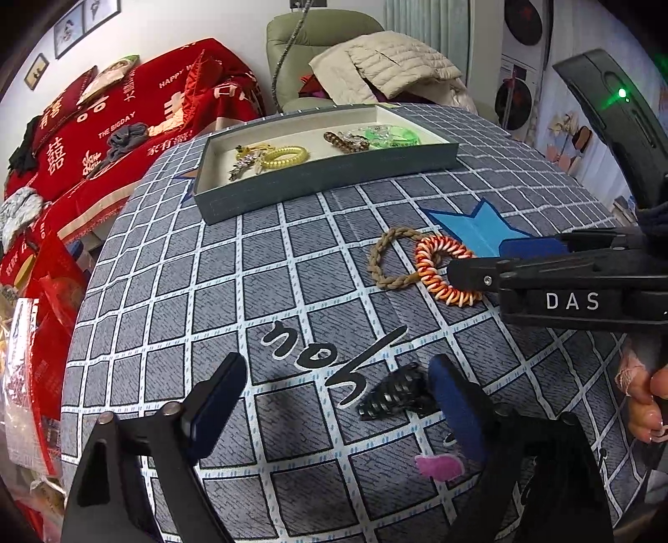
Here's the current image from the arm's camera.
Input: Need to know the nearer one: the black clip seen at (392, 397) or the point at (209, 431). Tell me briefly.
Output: The point at (209, 431) is nearer.
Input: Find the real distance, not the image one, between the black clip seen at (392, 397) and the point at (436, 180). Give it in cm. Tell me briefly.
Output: roughly 23.1 centimeters
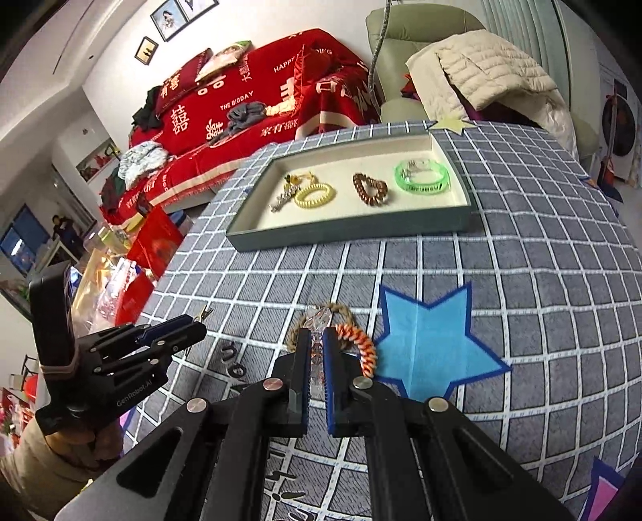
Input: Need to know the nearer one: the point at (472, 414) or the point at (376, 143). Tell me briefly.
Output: The point at (472, 414) is nearer.
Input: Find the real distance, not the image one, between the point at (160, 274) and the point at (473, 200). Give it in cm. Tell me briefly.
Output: roughly 58.2 centimeters
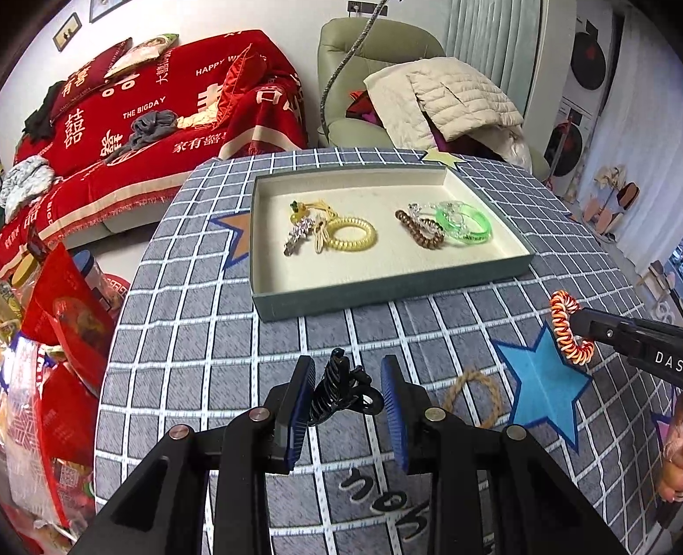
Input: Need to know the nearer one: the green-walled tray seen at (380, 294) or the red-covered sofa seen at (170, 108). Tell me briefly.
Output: The green-walled tray is nearer.
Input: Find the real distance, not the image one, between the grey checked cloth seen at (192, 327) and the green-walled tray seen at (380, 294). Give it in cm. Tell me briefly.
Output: roughly 16.6 centimeters
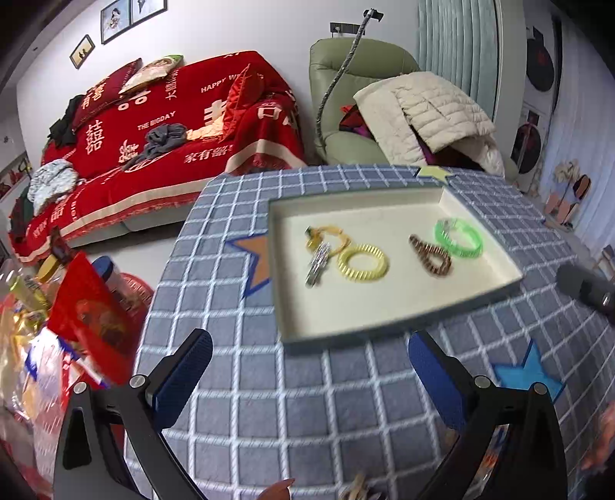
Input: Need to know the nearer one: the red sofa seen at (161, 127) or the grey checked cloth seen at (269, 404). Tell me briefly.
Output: The grey checked cloth is nearer.
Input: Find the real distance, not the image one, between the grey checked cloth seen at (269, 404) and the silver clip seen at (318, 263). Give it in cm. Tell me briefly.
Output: roughly 15.1 centimeters
